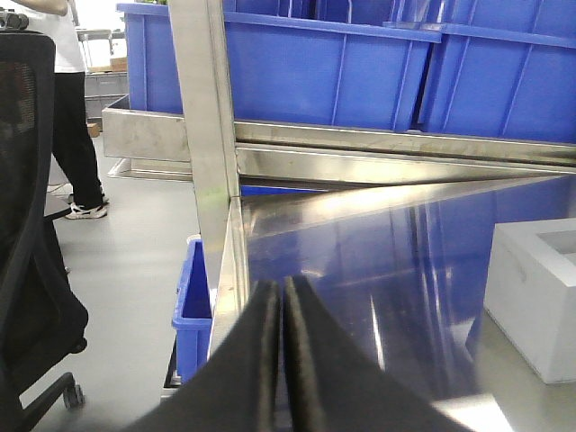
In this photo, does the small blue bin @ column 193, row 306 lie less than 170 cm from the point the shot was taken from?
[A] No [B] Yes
B
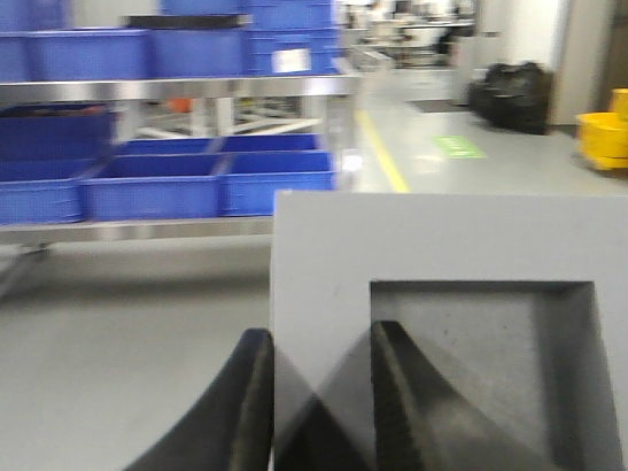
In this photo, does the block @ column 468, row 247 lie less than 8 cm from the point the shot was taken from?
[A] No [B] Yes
A
